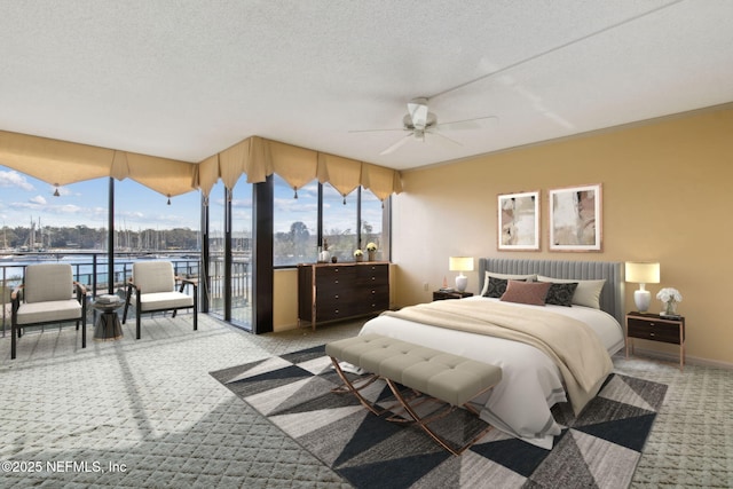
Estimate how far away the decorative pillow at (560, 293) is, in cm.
419.5
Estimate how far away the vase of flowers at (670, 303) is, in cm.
372.7
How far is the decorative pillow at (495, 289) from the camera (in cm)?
474.2
